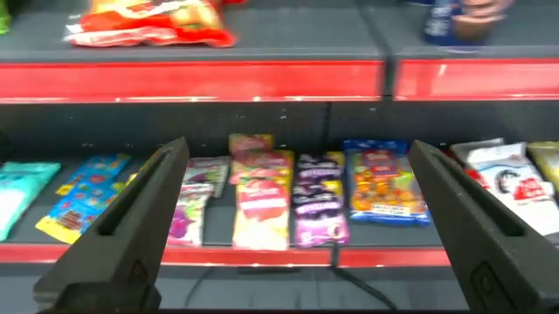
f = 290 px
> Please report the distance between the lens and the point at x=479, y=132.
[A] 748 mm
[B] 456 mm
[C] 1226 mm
[A]
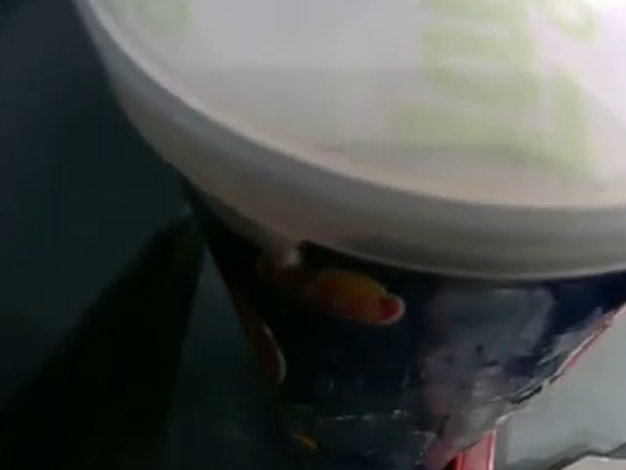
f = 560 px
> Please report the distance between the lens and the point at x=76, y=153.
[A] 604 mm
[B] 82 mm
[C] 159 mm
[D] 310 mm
[D]
